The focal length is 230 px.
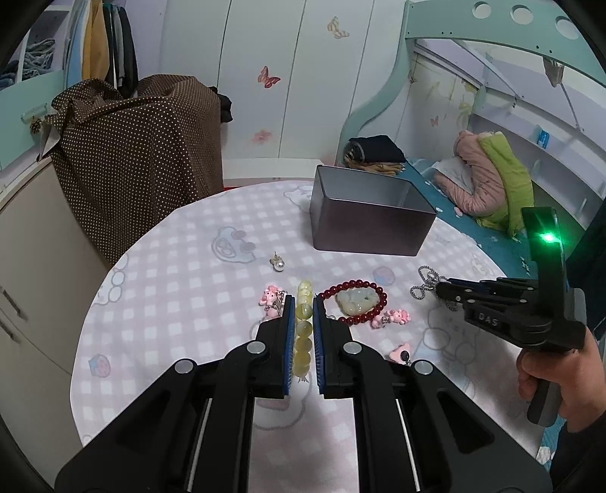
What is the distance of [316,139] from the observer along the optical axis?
1338mm

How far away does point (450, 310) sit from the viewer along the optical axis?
0.719ft

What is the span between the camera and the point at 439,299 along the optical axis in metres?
0.23

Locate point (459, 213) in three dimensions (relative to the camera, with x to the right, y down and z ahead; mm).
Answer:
(882, -173, 1095)

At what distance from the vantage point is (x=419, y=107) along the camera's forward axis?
1282 mm

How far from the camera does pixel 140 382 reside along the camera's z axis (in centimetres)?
12.2

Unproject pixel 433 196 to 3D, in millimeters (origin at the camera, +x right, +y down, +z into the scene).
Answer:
(758, -278, 1188)

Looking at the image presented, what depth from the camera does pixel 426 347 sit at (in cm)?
18.2

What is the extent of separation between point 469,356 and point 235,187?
3.658 feet

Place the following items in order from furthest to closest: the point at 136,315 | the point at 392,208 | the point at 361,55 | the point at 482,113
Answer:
the point at 482,113 > the point at 361,55 > the point at 392,208 > the point at 136,315

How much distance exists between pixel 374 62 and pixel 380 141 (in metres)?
0.53

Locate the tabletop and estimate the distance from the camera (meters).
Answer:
[182, 303], 0.187 meters

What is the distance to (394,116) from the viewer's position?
1306mm

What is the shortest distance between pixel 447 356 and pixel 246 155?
4.529 feet

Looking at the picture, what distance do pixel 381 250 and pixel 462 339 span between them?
0.14 metres

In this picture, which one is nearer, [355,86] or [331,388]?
[331,388]

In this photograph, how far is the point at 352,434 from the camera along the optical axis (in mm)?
121

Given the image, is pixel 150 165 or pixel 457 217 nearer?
pixel 150 165

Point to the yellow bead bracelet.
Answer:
[304,326]
